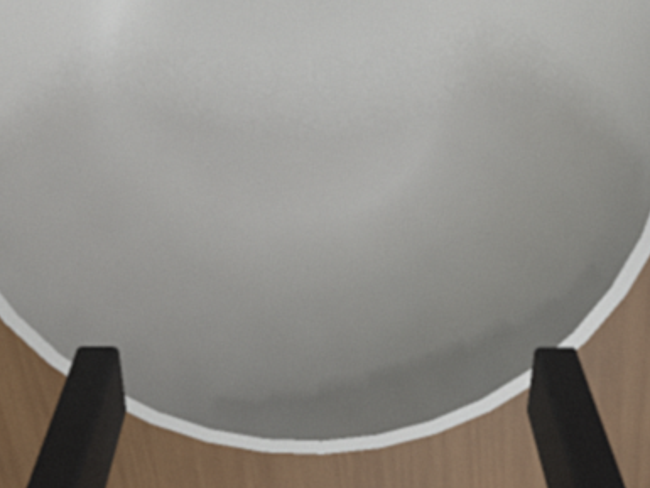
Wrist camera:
lens-to-bowl located at x=299, y=142 distance: 19.5 centimeters.
the spot at pixel x=539, y=208 z distance from camera: 19.1 centimeters.
depth to the spot at pixel x=61, y=299: 19.2 centimeters.
the spot at pixel x=152, y=152 depth value: 19.7 centimeters.
the spot at pixel x=502, y=159 distance to camera: 19.3 centimeters.
depth to the spot at pixel x=240, y=85: 19.1 centimeters.
